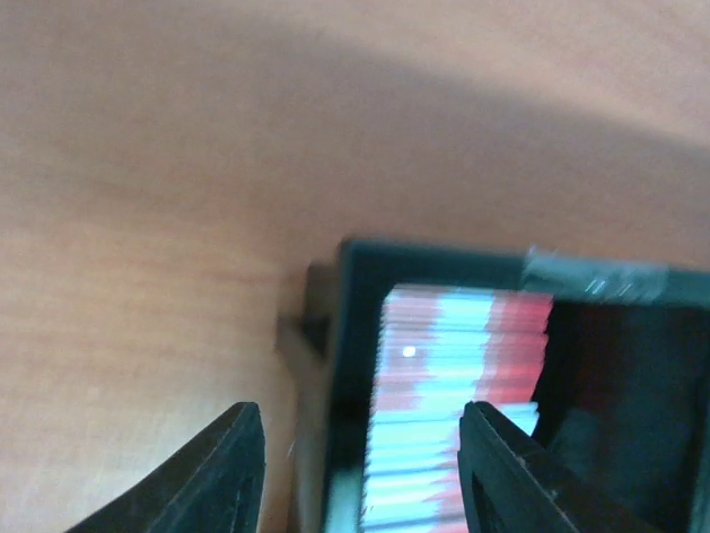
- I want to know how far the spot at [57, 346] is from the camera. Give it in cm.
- 14.2 cm.
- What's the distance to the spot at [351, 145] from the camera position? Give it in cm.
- 16.7 cm.
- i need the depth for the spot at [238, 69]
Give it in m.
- 0.152 m.
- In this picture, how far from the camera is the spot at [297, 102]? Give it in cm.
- 15.9 cm.
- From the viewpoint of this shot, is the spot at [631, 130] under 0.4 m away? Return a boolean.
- True
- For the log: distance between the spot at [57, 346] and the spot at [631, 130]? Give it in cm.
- 25.3 cm.
